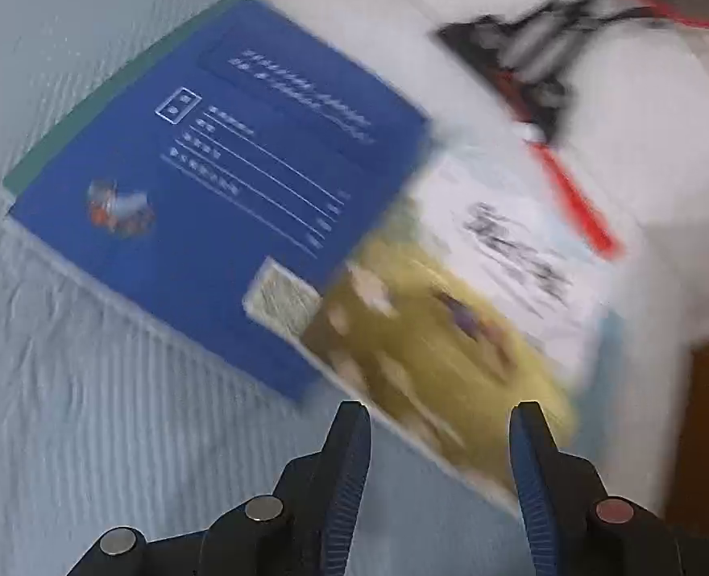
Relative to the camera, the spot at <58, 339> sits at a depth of 7.3 in.
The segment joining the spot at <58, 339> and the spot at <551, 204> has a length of 14.8 in.
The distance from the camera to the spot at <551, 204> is 15.6 in.
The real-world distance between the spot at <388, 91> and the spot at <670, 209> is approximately 12.8 in.
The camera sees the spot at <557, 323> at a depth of 12.6 in.
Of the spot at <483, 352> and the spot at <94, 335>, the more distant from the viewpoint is the spot at <483, 352>.
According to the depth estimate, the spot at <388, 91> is 12.9 in from the camera.
